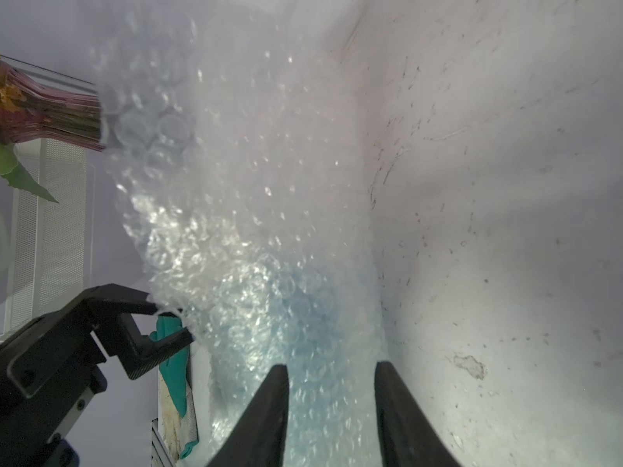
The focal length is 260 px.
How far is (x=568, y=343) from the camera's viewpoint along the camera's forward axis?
0.10 metres

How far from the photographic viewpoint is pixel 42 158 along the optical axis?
1.529 feet

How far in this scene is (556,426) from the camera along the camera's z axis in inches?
3.99

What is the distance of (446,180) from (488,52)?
5.9 cm

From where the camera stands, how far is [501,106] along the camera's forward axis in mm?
116

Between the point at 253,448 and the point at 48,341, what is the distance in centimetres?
15.2

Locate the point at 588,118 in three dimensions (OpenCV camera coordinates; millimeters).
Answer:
(108, -42, 94)

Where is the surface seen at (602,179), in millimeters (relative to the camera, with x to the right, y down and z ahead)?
(110, -19, 91)

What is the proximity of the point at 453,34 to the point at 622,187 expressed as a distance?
0.10 metres

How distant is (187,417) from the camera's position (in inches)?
17.14

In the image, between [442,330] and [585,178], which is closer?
[585,178]

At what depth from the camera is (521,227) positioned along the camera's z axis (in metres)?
0.11

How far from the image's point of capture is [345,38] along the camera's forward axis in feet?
0.63

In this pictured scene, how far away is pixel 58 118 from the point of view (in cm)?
37.6

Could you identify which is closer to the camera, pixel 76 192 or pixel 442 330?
pixel 442 330

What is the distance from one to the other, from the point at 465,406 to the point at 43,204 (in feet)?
2.06
